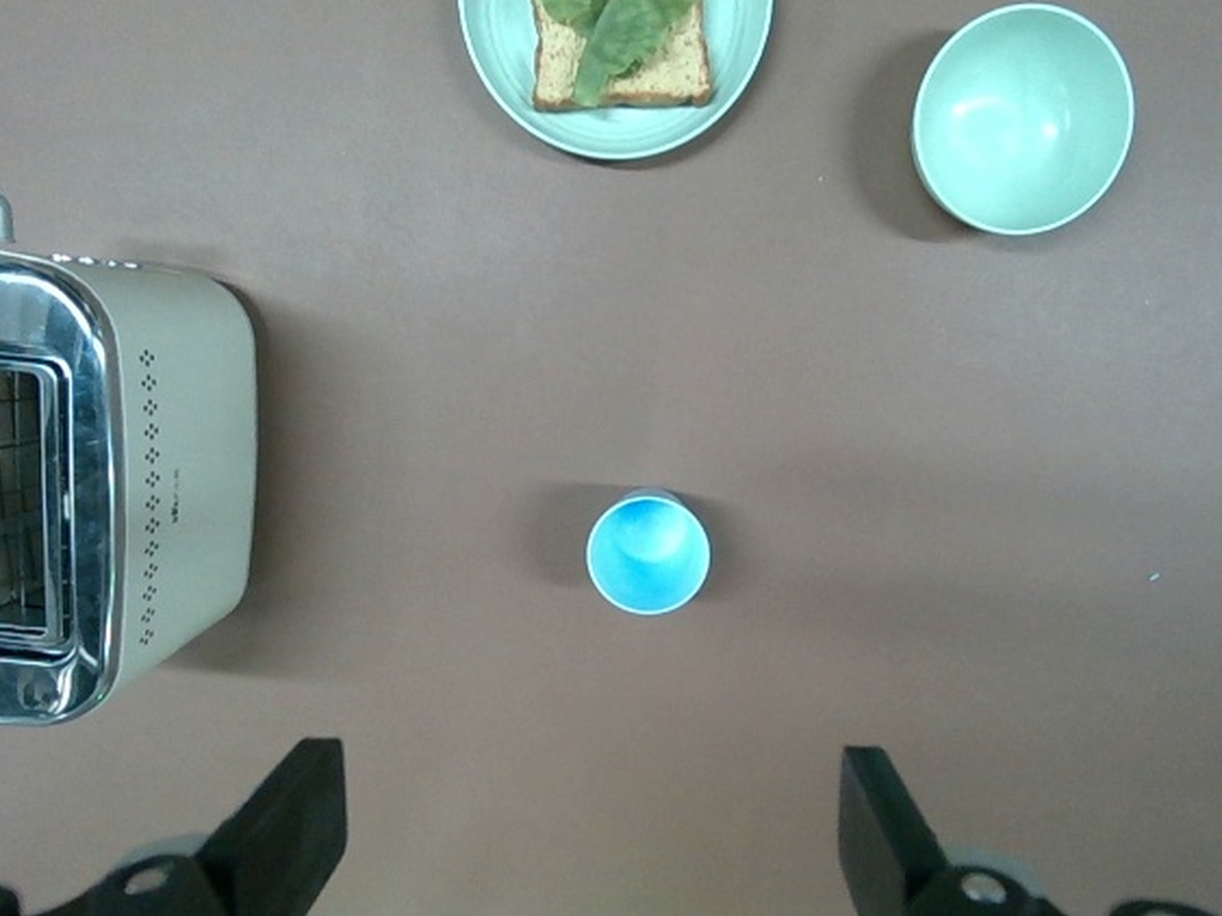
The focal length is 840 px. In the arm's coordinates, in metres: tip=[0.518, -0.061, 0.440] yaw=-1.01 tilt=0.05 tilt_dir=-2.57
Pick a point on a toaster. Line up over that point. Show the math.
Toaster: at (98, 372)
Where the gripper would land: (633, 473)
Gap right in the image ~ -0.265 m
Gap up in the image ~ 0.082 m
Image right, in the arm's axes = (cos(yaw), sin(yaw)) = (cos(-1.01), sin(-1.01)) = (0.532, -0.847)
Image up, in the arm's axes = (-sin(yaw), cos(yaw)) = (0.847, 0.532)
Move = gap right * image right + gap up * image up = -0.265 * (0.532, -0.847) + 0.082 * (0.847, 0.532) = (-0.072, 0.268) m
New position = tip + move = (0.518, -0.061) + (-0.072, 0.268) = (0.446, 0.207) m
Distance to move = sqrt((-0.072)**2 + 0.268**2) = 0.278 m
Already lined up (within 0.02 m)? 0.278 >= 0.02, so no
